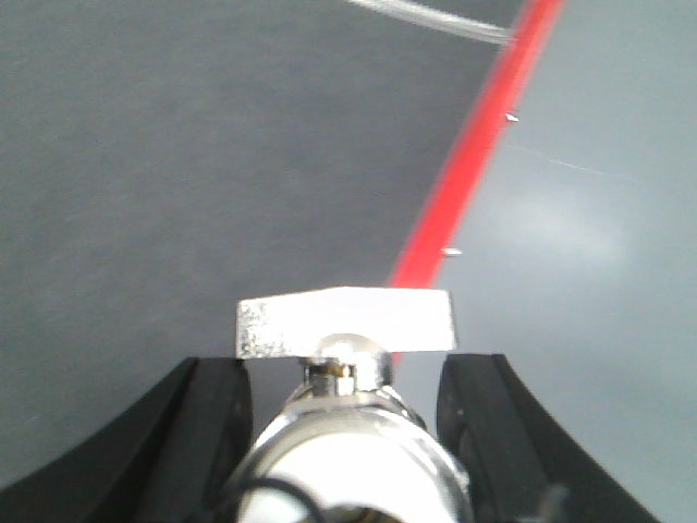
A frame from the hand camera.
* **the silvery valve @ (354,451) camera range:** 9.0 cm
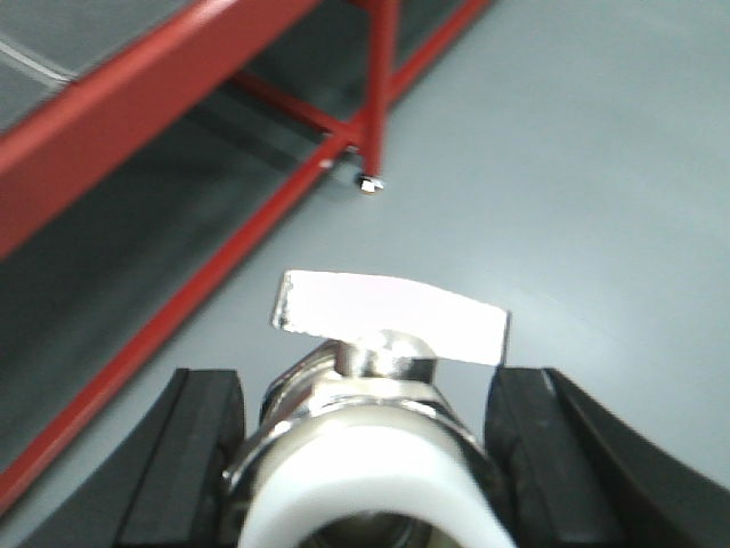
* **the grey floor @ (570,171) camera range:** 156.3 cm
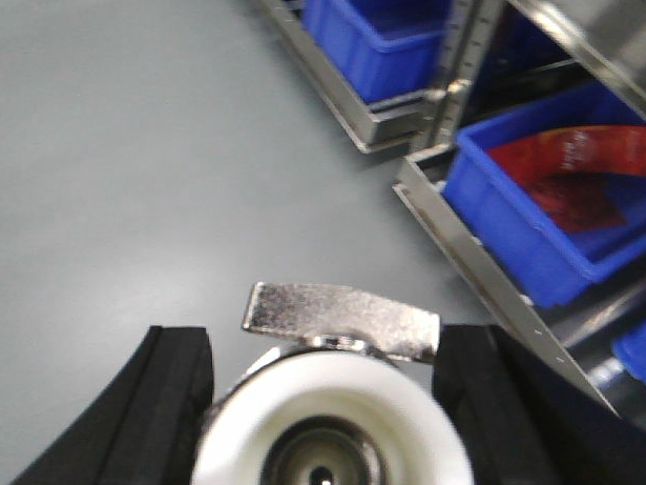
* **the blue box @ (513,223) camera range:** 101.8 cm
